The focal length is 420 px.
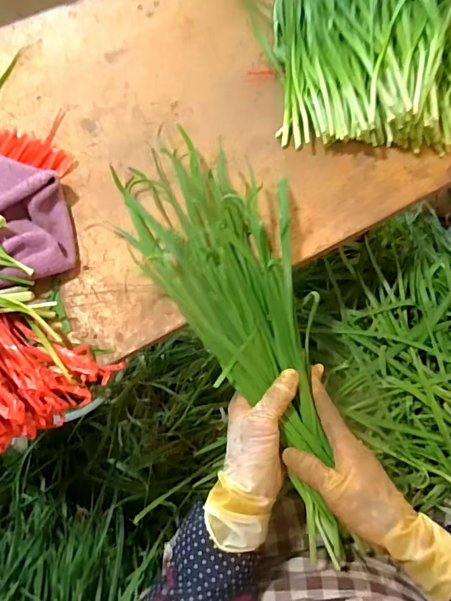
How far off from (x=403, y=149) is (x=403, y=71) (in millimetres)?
78

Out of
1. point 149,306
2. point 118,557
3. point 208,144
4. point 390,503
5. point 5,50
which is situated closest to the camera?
point 390,503

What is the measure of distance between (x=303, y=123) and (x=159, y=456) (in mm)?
540

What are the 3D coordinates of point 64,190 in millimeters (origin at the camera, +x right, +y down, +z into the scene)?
(-173, -119, 455)

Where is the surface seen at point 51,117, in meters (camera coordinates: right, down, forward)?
(-0.201, -0.211, 0.487)

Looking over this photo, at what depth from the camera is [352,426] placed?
500 mm

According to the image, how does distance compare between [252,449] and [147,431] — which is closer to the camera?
[252,449]

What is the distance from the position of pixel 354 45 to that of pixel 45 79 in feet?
1.19

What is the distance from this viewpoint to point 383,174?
0.47 m

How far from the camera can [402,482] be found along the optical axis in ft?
1.59

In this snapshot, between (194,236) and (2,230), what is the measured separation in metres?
0.18

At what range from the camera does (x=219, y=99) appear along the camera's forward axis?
19.81 inches

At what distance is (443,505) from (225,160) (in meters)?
0.48

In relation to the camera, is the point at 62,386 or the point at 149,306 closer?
the point at 62,386

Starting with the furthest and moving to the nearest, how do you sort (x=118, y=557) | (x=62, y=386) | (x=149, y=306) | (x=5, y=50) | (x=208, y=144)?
(x=118, y=557) > (x=5, y=50) > (x=208, y=144) > (x=149, y=306) > (x=62, y=386)

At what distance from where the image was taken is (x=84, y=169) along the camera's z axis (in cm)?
46.7

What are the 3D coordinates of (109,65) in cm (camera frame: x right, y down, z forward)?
(-14.4, -29.1, 52.2)

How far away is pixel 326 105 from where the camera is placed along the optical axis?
1.500 ft

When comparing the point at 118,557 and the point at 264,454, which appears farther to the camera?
the point at 118,557

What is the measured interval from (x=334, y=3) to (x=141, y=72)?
23.7 cm

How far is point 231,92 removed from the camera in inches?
19.90

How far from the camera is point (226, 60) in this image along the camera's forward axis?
20.63 inches

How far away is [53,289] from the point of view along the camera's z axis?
41.9 cm
